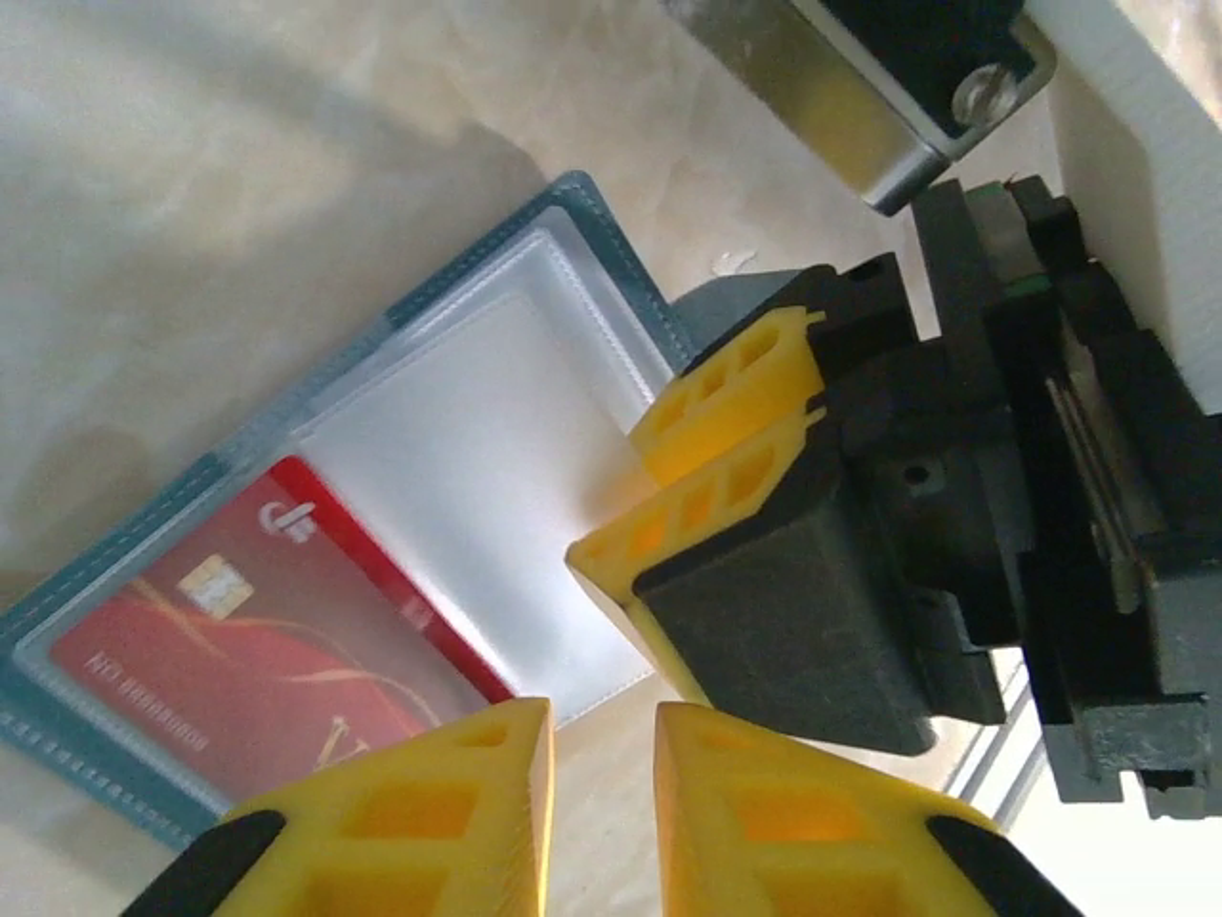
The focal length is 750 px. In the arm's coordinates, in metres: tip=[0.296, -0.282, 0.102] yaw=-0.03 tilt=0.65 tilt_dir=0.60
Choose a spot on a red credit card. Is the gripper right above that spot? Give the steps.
Red credit card: pixel (273, 650)
Going straight down, the gripper lands at: (398, 587)
Gap right in the image ≈ -0.027 m
Gap up in the image ≈ -0.011 m
Image right, in the arm's axes = (cos(yaw), sin(yaw)) = (cos(-0.03), sin(-0.03)) = (1.000, -0.030)
Image up, in the arm's axes = (-sin(yaw), cos(yaw)) = (0.030, 1.000)
Move = gap right × image right + gap up × image up = -0.027 × (1.000, -0.030) + (-0.011) × (0.030, 1.000) = (-0.027, -0.010) m
New position = tip + move = (0.296, -0.282) + (-0.027, -0.010) = (0.269, -0.292) m
Length of the move = √((-0.027)² + (-0.010)²) = 0.029 m
Lined up (within 0.02 m)? 0.029 ≥ 0.02, so no
